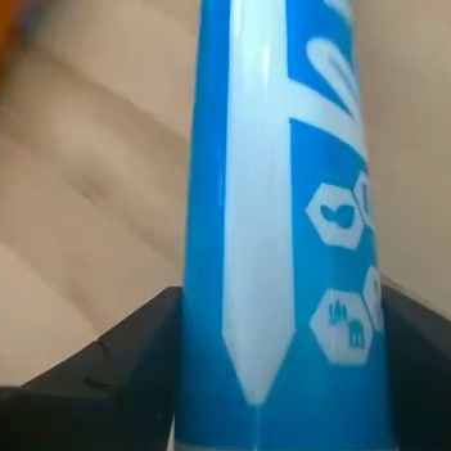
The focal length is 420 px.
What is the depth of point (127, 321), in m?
0.082
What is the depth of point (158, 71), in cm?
19.1
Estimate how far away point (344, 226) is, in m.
0.084
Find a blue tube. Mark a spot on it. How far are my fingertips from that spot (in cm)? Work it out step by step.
Where the fingertips would meet: pixel (273, 303), depth ≈ 10.9 cm
Blue tube: pixel (283, 387), depth ≈ 7.1 cm
Forward = object depth - fingertip depth = 7.1 - 10.9 = -3.8 cm
Right of the fingertips ≈ -0.2 cm
Down from the fingertips ≈ 0.8 cm
Distance = √(forward² + right² + down²) = √((-3.8)² + (-0.2)² + 0.8²) = 3.9 cm
